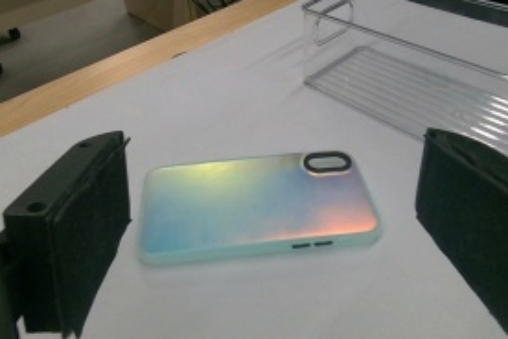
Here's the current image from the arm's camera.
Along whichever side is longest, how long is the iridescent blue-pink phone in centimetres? 14.7
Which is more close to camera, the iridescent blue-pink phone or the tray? iridescent blue-pink phone
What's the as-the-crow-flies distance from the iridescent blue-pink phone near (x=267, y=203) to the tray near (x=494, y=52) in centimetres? 29.0
